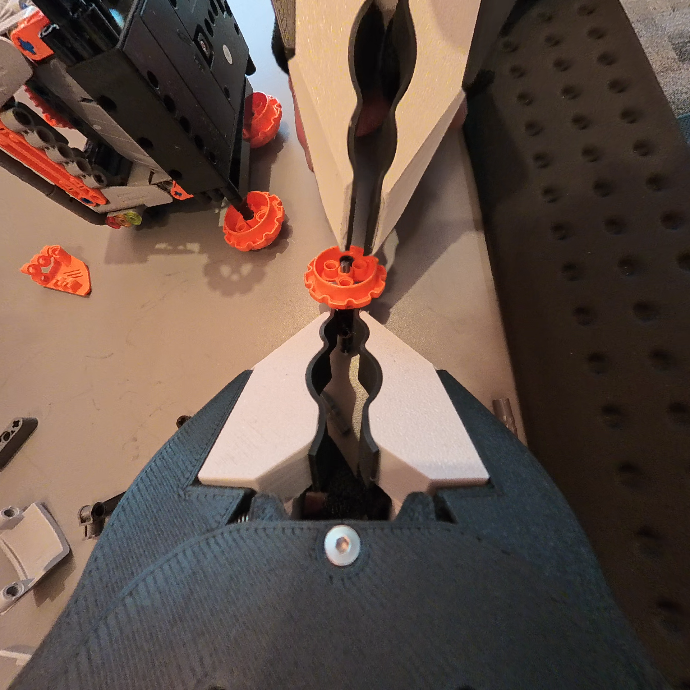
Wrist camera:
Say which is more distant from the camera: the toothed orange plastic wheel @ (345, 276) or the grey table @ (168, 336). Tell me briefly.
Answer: the grey table
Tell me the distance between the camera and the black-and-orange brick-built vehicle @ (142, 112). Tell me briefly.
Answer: Maybe 11 centimetres.
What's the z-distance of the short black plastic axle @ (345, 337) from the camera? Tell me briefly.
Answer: Maybe 15 centimetres.
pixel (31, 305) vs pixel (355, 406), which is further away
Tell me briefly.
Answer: Pixel (31, 305).
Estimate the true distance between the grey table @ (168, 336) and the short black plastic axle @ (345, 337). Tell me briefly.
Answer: Straight line: 11 centimetres.
